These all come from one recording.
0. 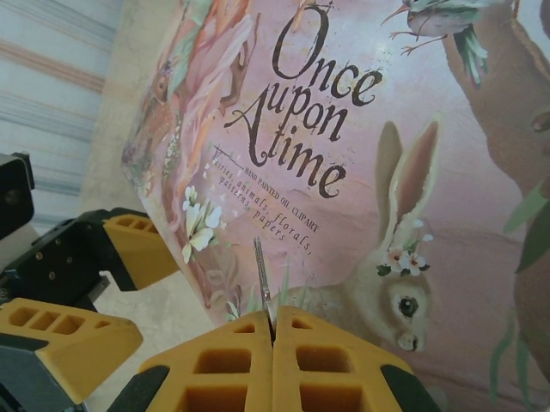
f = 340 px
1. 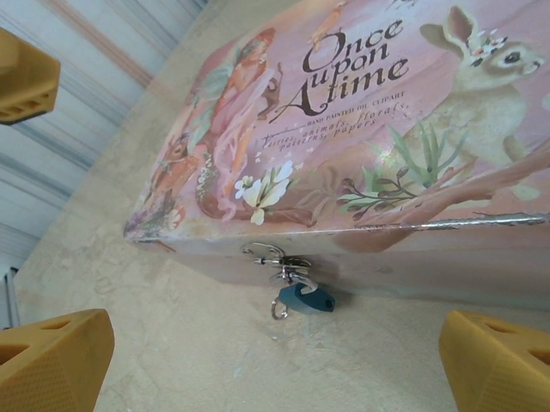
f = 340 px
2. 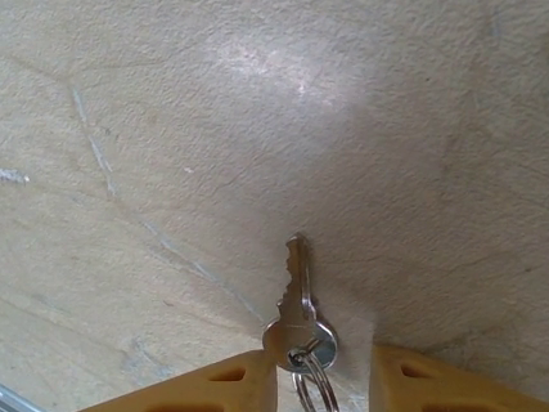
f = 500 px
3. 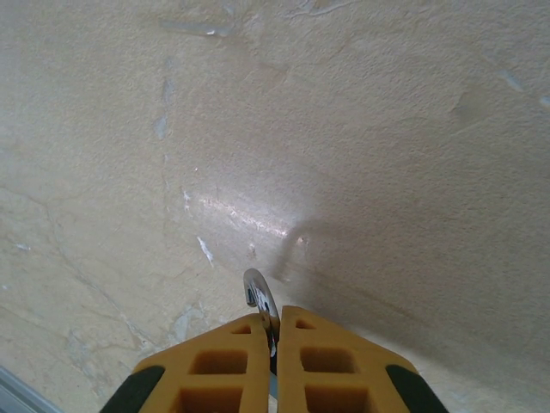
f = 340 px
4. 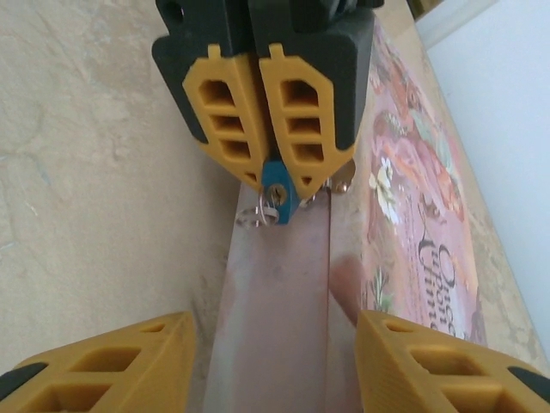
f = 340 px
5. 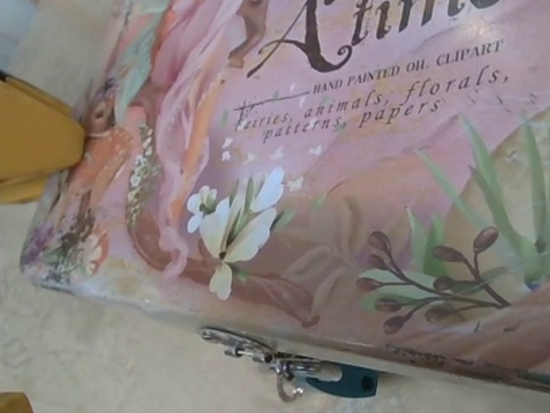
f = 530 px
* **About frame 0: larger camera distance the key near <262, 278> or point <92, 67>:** point <92, 67>
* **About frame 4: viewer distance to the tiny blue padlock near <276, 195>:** 11.6 cm
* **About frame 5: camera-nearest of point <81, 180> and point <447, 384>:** point <447, 384>
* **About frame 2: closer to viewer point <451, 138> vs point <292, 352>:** point <451, 138>
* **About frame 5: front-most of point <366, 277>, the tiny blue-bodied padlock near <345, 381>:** point <366, 277>
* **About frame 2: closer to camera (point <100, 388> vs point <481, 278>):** point <481, 278>
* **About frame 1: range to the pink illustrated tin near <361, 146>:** 12.4 cm
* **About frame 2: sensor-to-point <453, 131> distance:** 6.0 cm
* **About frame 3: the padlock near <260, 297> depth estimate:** 9.3 cm
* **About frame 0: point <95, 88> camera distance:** 69.6 cm
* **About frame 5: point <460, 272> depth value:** 7.9 cm
